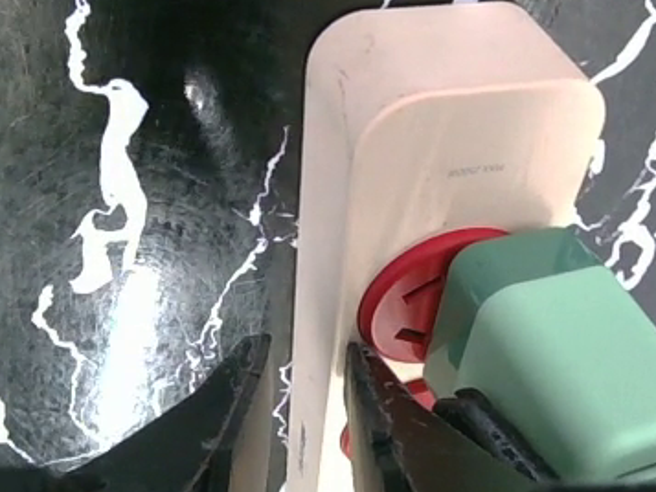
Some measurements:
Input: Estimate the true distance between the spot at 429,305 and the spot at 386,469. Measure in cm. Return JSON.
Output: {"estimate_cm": 6.1}
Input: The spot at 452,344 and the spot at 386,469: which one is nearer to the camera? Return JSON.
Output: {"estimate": "spot at 386,469"}
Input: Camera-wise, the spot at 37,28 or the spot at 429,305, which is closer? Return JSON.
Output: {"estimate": "spot at 37,28"}
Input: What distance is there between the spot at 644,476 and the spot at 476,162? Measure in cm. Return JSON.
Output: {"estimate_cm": 5.6}
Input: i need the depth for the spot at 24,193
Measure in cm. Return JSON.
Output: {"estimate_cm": 13.4}
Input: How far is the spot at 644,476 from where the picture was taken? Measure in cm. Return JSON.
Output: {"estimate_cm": 10.9}
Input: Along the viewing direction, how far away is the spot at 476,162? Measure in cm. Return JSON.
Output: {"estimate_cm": 12.1}
